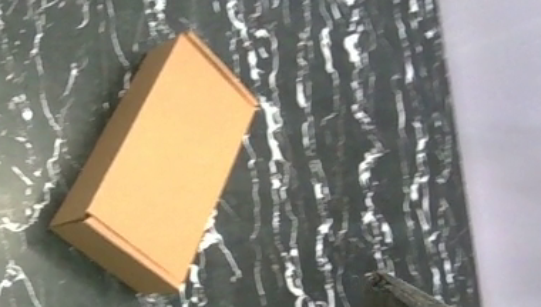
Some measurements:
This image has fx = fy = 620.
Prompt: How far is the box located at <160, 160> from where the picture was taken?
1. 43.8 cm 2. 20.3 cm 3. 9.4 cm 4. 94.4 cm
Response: 1. 43.8 cm

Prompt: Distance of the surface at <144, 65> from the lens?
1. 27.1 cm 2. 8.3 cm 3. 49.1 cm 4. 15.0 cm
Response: 3. 49.1 cm

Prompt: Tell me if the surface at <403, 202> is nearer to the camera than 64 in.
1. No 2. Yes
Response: 2. Yes

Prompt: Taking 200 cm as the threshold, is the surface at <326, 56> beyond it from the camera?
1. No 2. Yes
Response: 1. No

